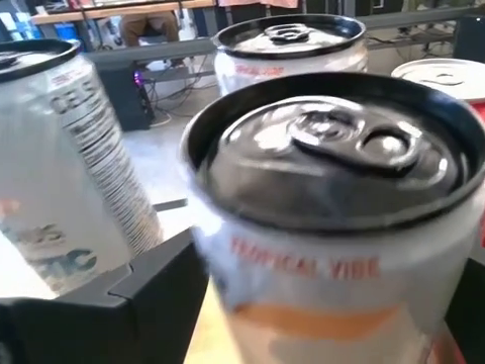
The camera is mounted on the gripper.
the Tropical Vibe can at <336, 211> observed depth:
6.1 cm
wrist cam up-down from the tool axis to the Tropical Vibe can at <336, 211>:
up: 2.9 cm
